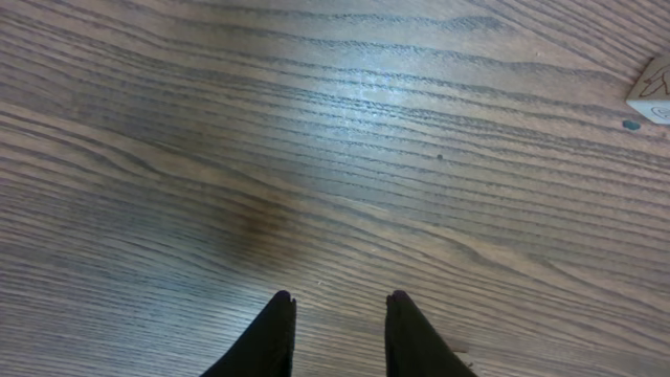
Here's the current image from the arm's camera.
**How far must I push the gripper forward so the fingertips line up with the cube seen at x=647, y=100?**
The cube seen at x=647, y=100 is 0.128 metres ahead.

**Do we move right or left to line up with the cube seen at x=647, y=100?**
That's right.

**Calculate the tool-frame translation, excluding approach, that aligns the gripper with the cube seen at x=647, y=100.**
It's 0.181 metres right and 0.033 metres up.

